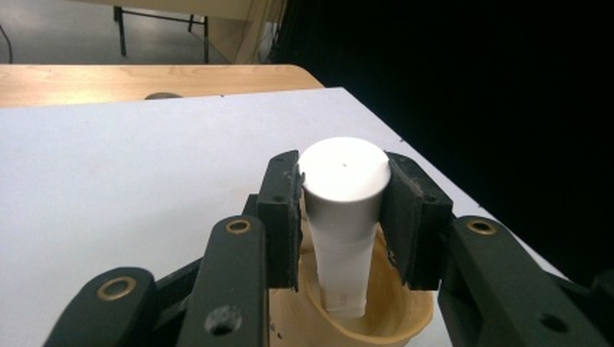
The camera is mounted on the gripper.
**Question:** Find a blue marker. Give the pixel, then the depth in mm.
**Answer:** blue marker not visible

**Question:** Locate a white tube with one point.
**Answer:** (342, 190)

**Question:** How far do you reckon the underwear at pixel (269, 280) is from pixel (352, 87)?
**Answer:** not in view

